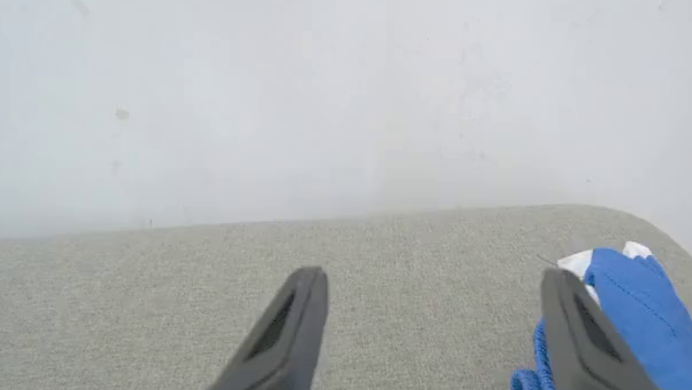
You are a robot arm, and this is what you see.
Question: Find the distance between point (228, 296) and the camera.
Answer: about 0.35 meters

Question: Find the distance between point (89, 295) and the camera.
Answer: about 0.36 meters

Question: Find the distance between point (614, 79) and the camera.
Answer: about 0.50 meters

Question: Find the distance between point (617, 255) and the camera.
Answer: about 0.27 meters

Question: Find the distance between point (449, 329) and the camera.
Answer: about 0.32 meters

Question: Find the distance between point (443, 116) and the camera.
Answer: about 0.51 meters

